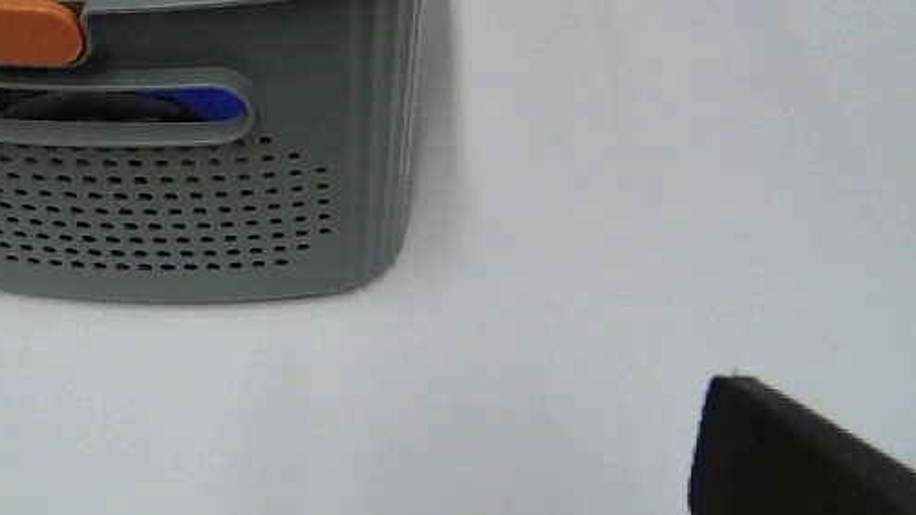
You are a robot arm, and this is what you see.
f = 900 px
which way to nudge the arm for the grey perforated basket @ column 178, row 194, left or right
left
How far does the hand need to go straight ahead to be even with the grey perforated basket @ column 178, row 194, in centimeters? Round it. Just the number.
24
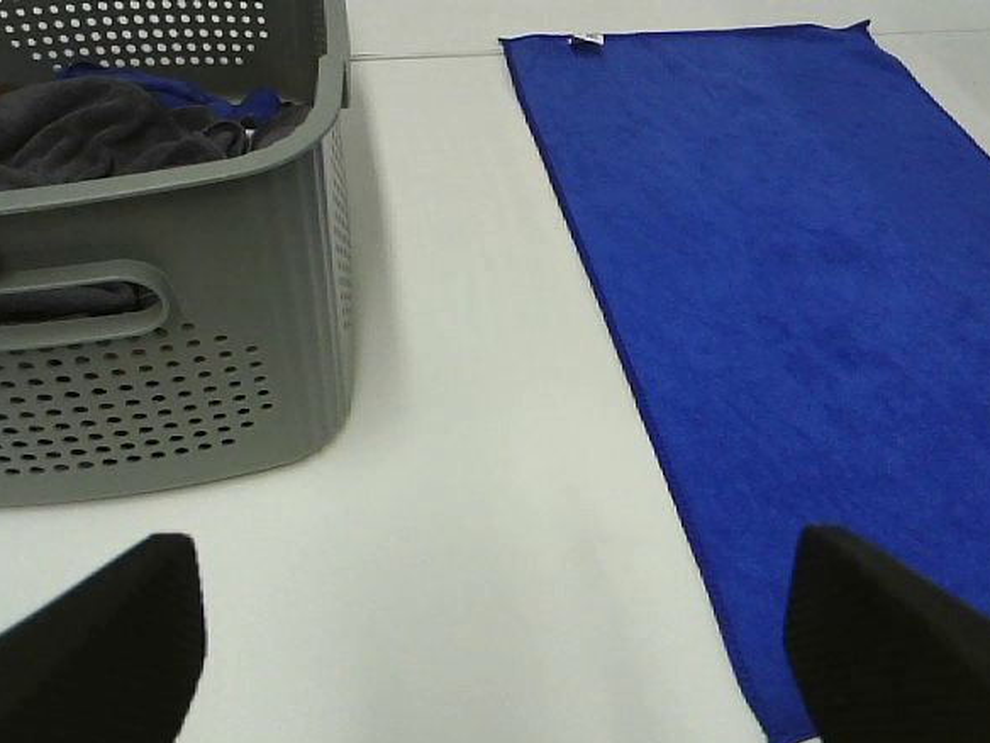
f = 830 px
which way to nudge the arm for the grey basket @ column 160, row 357, left or right
left
How far does the hand need to go straight ahead to be even with the grey basket @ column 160, row 357, in centimeters? Round it. Just the number.
21
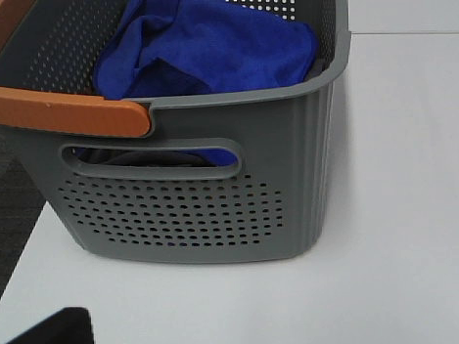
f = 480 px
which way to nudge the arm for the orange handle, left or right
left
How far does the hand need to go straight ahead to be even with the orange handle, in centimeters? Round it. Just the number.
19
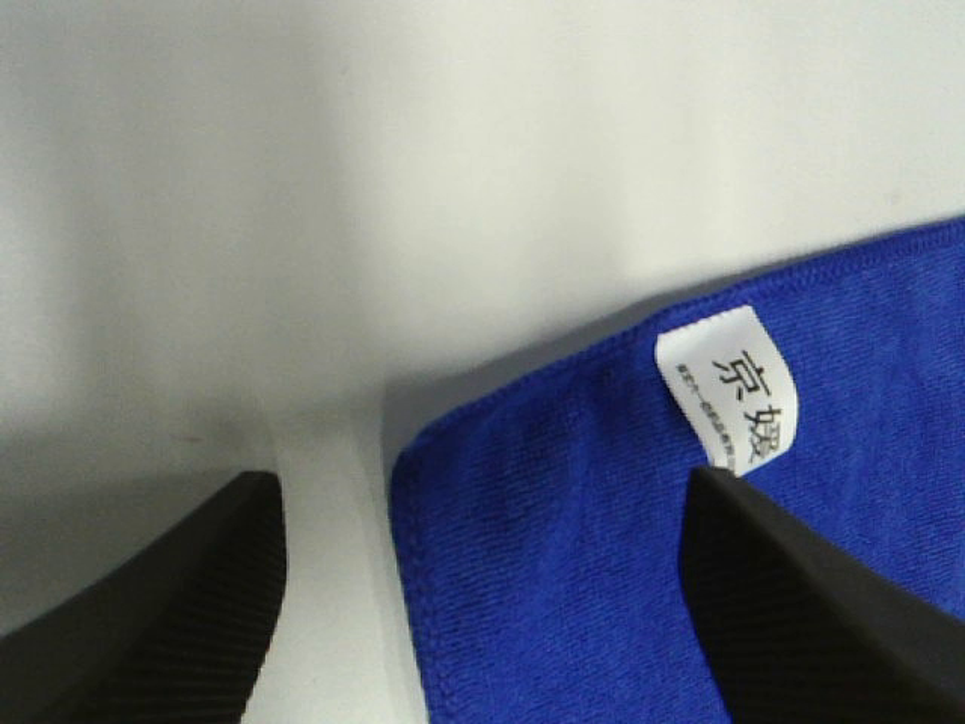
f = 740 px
which way to nudge the arm for the tag, left or right
right
How far does the hand need to go straight ahead to be even with the tag, in centimeters? Round it. Just the number.
3
